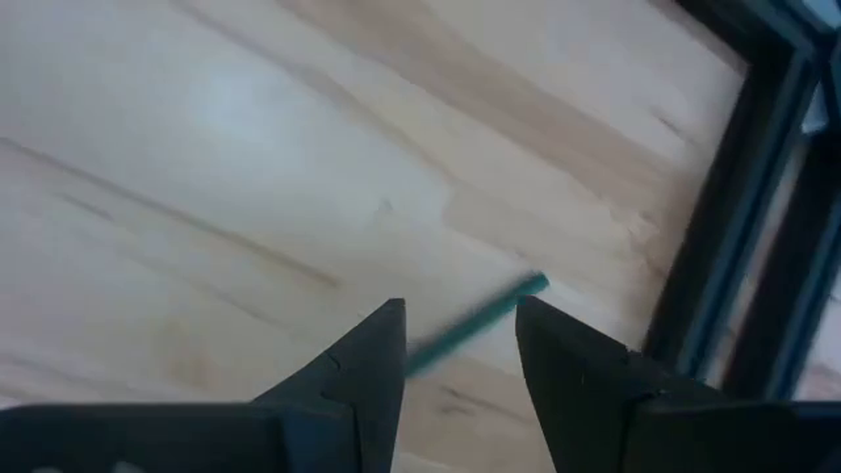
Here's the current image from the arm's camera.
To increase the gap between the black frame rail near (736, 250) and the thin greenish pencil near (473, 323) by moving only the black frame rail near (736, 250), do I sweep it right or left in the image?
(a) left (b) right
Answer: b
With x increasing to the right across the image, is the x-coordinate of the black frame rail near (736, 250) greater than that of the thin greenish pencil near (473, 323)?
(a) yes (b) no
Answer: a
